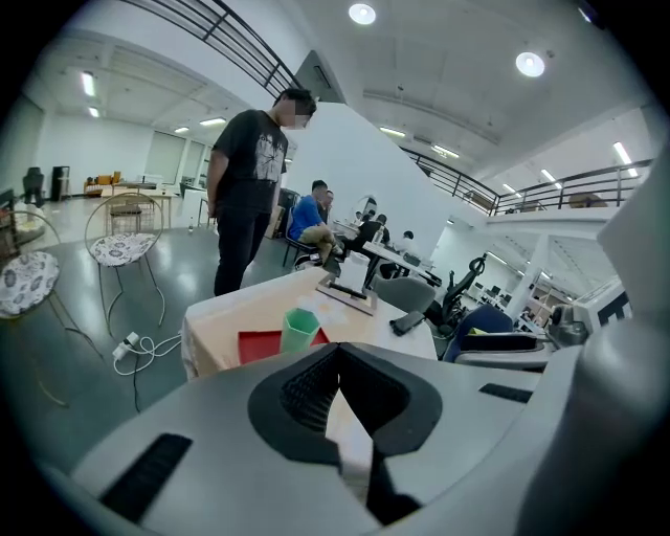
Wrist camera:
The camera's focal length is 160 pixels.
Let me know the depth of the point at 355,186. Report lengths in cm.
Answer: 311.2 cm
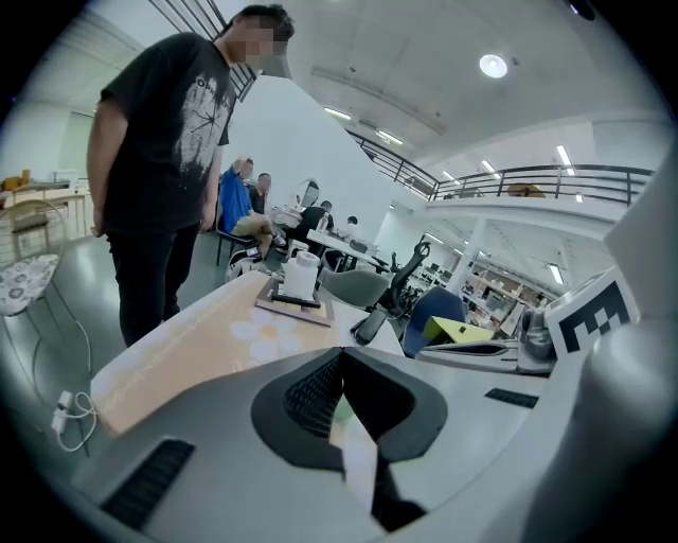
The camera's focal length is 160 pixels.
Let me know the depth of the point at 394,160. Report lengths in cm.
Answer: 417.9 cm
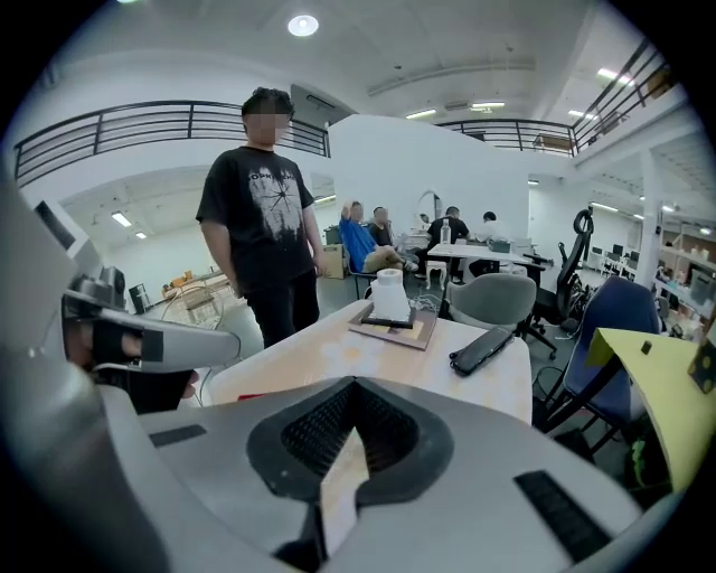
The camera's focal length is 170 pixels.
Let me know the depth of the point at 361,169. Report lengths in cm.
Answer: 301.4 cm
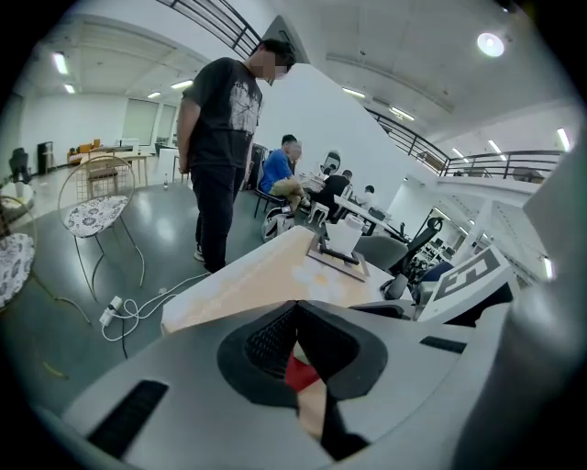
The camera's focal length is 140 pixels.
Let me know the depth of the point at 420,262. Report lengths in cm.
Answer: 209.0 cm
